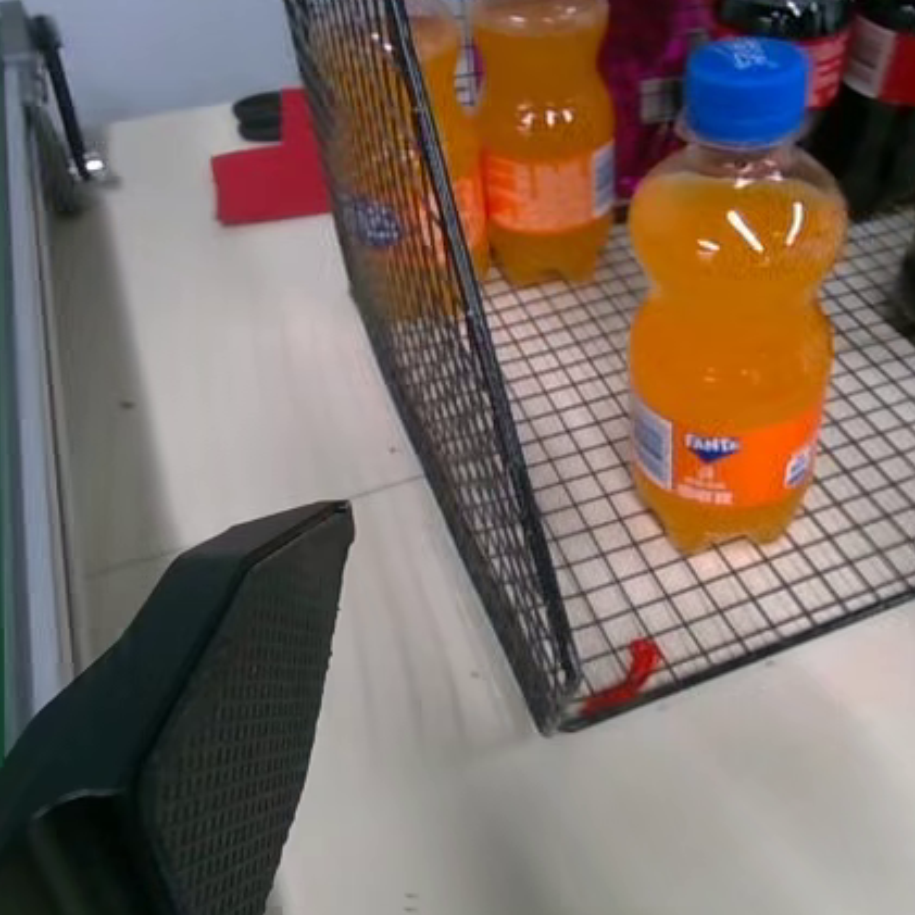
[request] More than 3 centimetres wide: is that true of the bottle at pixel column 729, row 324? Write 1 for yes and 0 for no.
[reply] 1
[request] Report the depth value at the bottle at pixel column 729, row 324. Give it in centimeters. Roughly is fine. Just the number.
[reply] 23
